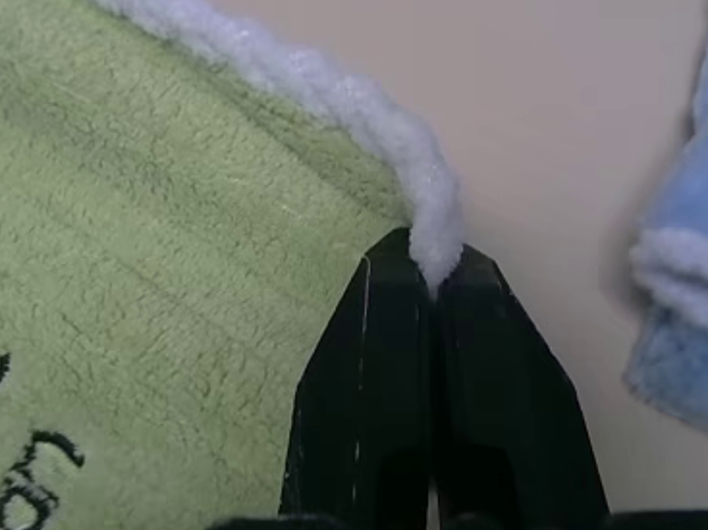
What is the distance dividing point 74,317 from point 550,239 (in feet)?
0.38

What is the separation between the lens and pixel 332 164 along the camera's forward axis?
15.2 centimetres

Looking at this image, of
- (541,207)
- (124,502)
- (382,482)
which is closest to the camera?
(382,482)

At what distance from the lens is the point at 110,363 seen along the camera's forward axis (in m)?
0.15

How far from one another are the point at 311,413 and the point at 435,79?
136 mm

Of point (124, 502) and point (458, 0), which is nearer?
point (124, 502)

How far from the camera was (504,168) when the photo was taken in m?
0.20

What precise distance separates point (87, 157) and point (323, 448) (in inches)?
3.83

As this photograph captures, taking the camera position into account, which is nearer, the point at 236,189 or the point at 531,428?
the point at 531,428

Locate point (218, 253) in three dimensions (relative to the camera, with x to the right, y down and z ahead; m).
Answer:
(-0.027, -0.002, 0.154)

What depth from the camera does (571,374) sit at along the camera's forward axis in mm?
187

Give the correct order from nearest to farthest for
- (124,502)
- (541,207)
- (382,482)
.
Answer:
(382,482) → (124,502) → (541,207)

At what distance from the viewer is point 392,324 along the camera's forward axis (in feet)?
0.33

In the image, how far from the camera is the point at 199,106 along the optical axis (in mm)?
156

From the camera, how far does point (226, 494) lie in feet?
0.48

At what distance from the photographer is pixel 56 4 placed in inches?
6.24

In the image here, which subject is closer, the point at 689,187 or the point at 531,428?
the point at 531,428

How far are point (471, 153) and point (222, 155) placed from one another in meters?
0.07

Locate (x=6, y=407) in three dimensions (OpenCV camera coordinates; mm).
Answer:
(-64, 27, 143)

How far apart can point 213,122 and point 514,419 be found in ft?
0.32

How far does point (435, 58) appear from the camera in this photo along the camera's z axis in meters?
0.21

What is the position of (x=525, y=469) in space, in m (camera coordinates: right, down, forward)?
(0.017, 0.020, 0.079)
